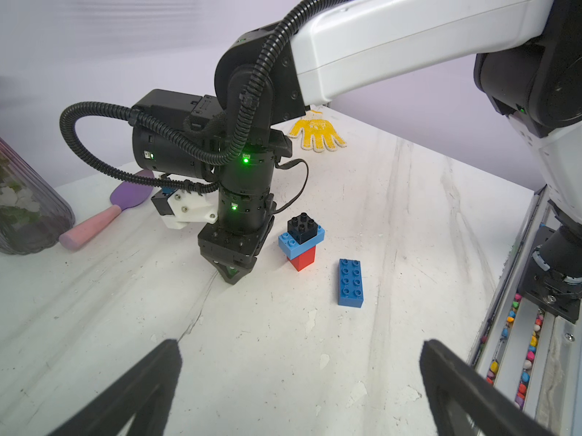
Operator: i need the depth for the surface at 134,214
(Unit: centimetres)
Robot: about 46.7 cm
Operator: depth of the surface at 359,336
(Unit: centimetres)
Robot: about 31.6 cm
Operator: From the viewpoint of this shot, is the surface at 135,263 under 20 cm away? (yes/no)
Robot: no
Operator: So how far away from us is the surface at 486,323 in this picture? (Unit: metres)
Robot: about 0.330 m
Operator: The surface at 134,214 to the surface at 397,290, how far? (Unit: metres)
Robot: about 0.474 m
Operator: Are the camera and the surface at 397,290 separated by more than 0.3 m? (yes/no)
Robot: yes
